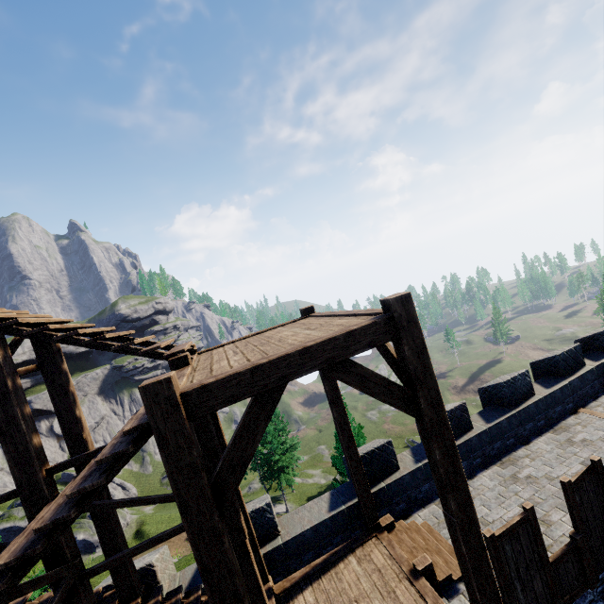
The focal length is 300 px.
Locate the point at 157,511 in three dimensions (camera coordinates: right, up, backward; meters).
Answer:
(-25.54, -36.86, -53.25)

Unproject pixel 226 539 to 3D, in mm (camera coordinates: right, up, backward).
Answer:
(-778, -2462, -3133)

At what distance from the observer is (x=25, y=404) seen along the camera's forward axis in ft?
14.8

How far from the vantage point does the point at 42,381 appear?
2650 inches

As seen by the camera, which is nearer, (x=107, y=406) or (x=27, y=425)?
(x=27, y=425)

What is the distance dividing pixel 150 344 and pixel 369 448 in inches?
270

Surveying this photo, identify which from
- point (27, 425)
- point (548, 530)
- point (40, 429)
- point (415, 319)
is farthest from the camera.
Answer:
point (40, 429)

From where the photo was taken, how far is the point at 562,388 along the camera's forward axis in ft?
36.1

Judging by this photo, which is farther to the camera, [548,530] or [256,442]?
[548,530]

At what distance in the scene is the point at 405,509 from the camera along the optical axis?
29.3 feet

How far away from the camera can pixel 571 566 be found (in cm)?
595

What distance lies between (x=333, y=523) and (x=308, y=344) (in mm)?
7386

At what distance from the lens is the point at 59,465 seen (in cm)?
451

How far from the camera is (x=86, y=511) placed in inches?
176

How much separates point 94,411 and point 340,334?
83.1 m

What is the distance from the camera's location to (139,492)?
2397 inches

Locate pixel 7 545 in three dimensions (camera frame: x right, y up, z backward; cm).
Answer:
(-410, -339, -420)

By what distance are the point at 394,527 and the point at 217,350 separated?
6.48 meters

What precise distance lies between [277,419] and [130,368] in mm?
47785

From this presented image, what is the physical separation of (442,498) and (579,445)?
8836 millimetres

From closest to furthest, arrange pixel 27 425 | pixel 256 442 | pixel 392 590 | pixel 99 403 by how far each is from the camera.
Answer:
pixel 256 442 → pixel 27 425 → pixel 392 590 → pixel 99 403

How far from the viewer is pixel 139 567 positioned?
7191 mm

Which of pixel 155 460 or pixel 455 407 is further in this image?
pixel 155 460
